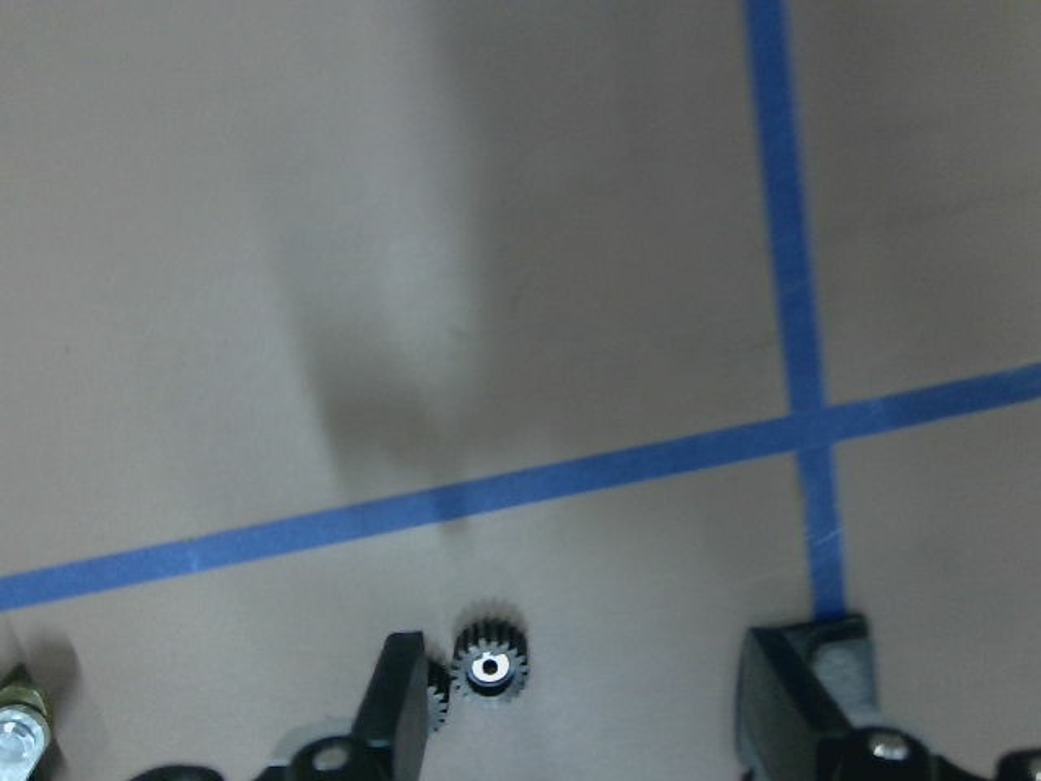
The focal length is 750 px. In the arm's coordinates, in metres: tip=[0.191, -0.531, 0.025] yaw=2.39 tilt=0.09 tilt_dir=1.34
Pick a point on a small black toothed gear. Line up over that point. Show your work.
Small black toothed gear: at (490, 658)
Where the gripper would land: (562, 565)
Gap right in the picture ≈ -0.021 m
Gap up in the picture ≈ -0.026 m
Picture right, in the arm's axes = (cos(yaw), sin(yaw)) = (cos(2.39), sin(2.39)) = (-0.731, 0.683)
Picture up, in the arm's axes = (-sin(yaw), cos(yaw)) = (-0.683, -0.731)
Move = gap right · picture right + gap up · picture up = -0.021 · (-0.731, 0.683) + (-0.026) · (-0.683, -0.731) = (0.033, 0.005) m
Goal = tip + move = (0.191, -0.531) + (0.033, 0.005) = (0.224, -0.526) m
Distance to move = √(0.033² + 0.005²) = 0.033 m
Already lined up (within 0.02 m)? 0.033 ≥ 0.02, so no
